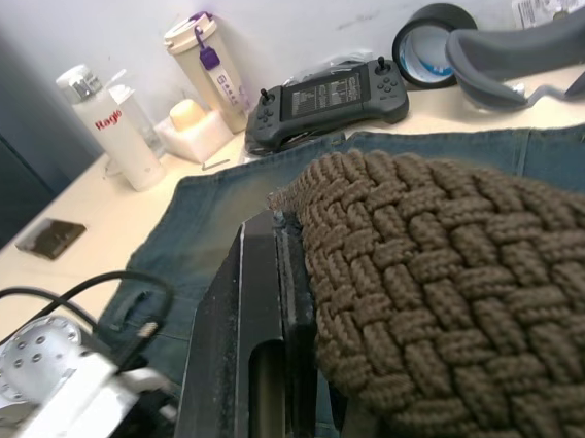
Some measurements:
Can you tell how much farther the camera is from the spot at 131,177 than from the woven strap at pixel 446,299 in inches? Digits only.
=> 25.5
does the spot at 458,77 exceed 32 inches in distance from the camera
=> no
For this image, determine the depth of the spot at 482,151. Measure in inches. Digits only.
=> 16.3
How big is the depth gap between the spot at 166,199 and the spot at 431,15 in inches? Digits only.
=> 5.3
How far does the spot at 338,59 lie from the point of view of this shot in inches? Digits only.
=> 24.5
